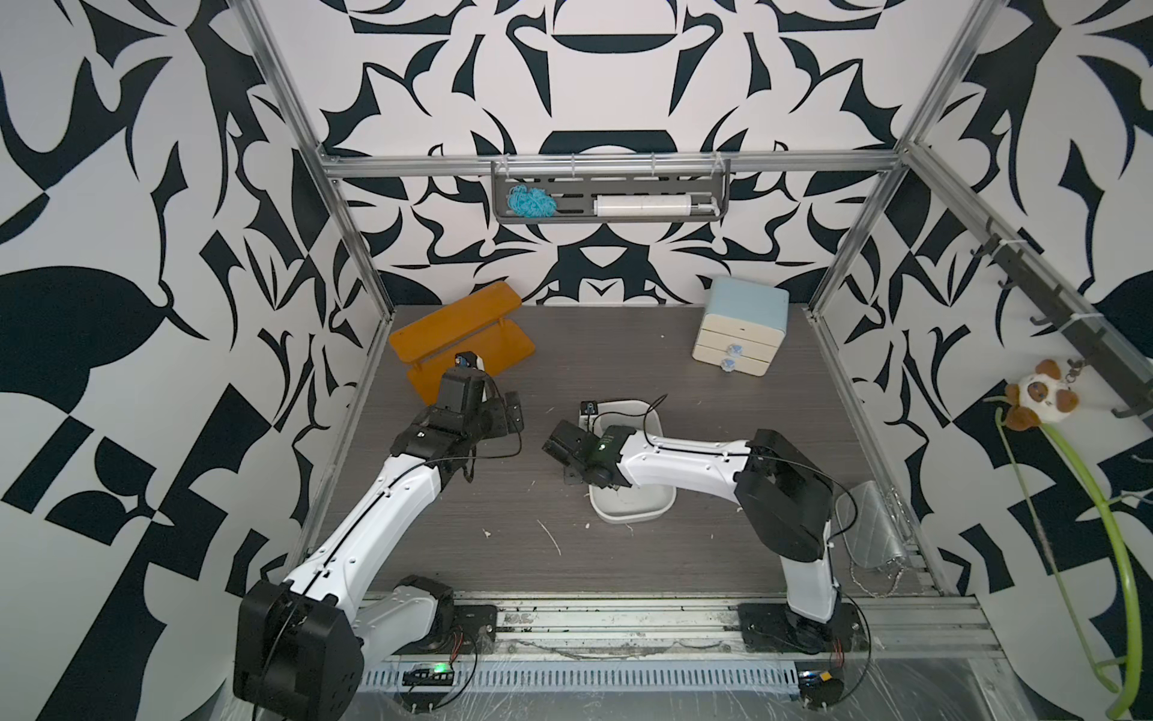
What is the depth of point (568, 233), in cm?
109.4
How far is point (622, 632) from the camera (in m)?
0.75
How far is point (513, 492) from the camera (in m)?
0.91
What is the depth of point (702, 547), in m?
0.84
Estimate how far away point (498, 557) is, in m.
0.83
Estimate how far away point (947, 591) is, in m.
0.83
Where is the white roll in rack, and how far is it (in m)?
(603, 205), 0.917 m
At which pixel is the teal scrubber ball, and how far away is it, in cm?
(523, 199), 92.1 cm
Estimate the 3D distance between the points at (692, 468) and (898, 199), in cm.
84.9
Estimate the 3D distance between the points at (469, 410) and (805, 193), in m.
0.88
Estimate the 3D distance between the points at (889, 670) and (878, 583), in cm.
13.1
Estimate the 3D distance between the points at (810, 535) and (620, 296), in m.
0.84
